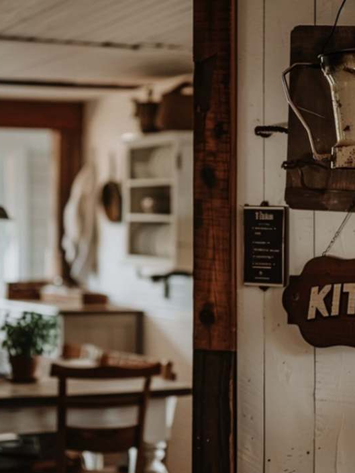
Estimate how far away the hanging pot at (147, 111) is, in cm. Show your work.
Edges: (148, 89), (152, 133)
Actual size ≈ 27.8 cm
Size in the image = √((152 - 148)² + (133 - 89)²) = 44 px
Focal length ≈ 1040 px
Depth = focal length · actual size / size in the image = 1040 · 27.8 / 44 = 657.1 cm
